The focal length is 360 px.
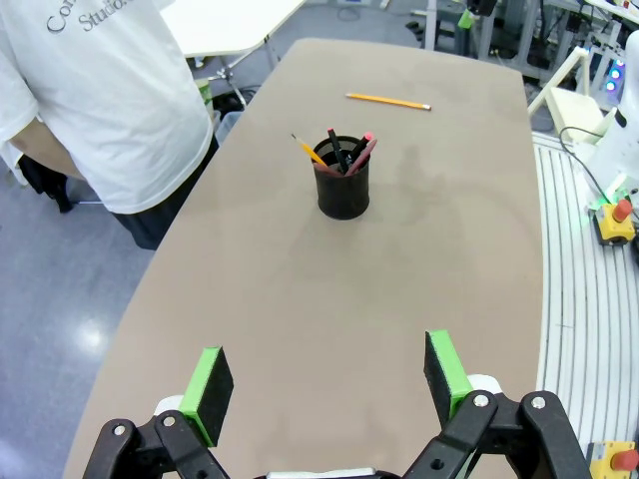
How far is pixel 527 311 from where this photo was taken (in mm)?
454

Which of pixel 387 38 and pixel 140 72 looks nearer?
pixel 140 72

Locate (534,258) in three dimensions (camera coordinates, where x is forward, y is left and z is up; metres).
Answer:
(0.495, -0.329, -0.019)

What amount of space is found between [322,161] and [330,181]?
0.05 m

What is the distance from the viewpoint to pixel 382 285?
19.62 inches

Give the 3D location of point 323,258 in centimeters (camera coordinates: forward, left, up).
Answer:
(52.8, -0.4, -1.8)

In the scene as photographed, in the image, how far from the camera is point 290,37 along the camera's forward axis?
2.74 meters

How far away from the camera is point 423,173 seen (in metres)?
0.60

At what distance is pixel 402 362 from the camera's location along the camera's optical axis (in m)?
0.44

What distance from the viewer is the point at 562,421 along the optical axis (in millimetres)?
76

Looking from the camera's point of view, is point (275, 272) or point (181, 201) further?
point (181, 201)

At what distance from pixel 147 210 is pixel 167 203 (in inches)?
1.90

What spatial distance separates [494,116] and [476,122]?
0.05 m

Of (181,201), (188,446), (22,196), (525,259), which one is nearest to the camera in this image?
(188,446)

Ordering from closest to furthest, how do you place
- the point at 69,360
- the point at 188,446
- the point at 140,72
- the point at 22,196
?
1. the point at 188,446
2. the point at 140,72
3. the point at 69,360
4. the point at 22,196

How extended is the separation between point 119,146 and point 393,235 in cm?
51.9

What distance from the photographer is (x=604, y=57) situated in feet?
5.66

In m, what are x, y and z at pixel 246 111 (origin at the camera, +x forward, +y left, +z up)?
(0.729, 0.161, 0.289)

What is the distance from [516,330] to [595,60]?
2.67 metres

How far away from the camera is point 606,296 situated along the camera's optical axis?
578mm

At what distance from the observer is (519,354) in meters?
0.42

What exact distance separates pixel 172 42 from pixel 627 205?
39.49 inches
